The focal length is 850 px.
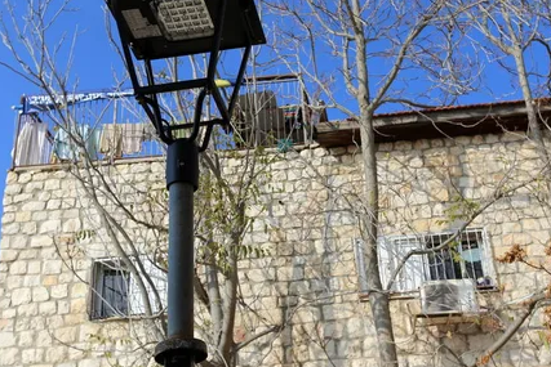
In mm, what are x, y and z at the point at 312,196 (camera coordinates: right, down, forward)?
(479, 165, 10926)

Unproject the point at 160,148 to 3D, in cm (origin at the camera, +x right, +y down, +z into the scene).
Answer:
(-155, -47, 1145)

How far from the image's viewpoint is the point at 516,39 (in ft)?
34.1

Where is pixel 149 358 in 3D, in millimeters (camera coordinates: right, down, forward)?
(-1348, 1870, 9127)

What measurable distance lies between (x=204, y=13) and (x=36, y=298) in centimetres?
770

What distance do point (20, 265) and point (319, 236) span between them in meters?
3.87

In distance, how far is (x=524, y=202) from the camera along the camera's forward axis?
34.3ft

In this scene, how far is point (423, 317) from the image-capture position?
31.9ft

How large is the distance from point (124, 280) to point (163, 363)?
23.8ft

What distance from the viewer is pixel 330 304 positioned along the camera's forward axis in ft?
33.4

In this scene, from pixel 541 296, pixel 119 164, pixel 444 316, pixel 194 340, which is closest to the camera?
pixel 194 340

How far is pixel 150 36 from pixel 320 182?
660 cm

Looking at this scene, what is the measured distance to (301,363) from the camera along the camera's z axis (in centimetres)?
995

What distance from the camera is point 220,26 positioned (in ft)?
12.6

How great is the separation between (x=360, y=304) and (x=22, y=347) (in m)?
4.14

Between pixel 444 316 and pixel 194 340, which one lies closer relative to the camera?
pixel 194 340

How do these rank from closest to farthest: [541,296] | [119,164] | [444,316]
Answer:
[541,296] < [444,316] < [119,164]

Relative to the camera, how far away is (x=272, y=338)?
983cm

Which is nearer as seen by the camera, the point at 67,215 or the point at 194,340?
the point at 194,340

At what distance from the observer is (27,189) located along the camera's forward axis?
452 inches

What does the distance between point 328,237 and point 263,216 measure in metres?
0.86

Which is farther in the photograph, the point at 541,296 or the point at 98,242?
the point at 98,242

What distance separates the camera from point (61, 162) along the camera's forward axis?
1141 centimetres
